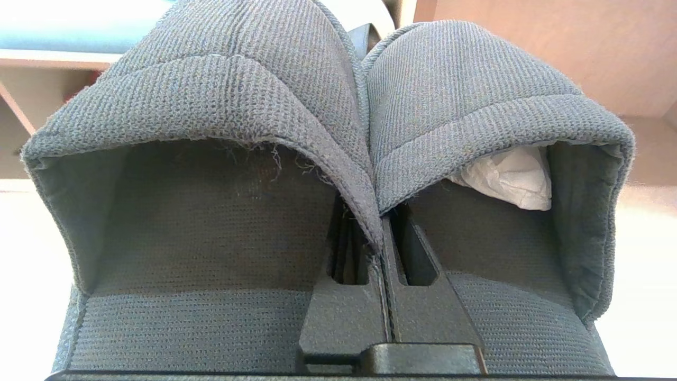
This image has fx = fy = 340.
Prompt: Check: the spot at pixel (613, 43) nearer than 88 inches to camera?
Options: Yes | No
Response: Yes

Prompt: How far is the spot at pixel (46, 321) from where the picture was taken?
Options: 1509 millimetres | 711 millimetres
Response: 711 millimetres

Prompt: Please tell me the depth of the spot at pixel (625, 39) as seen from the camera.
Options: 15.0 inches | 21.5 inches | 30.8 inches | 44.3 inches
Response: 44.3 inches

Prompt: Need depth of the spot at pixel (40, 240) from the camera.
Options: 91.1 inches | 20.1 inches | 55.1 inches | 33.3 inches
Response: 33.3 inches

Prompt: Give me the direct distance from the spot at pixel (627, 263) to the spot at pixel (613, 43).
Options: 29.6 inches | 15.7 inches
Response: 29.6 inches

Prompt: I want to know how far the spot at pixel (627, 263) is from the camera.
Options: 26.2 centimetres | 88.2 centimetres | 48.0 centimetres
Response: 88.2 centimetres

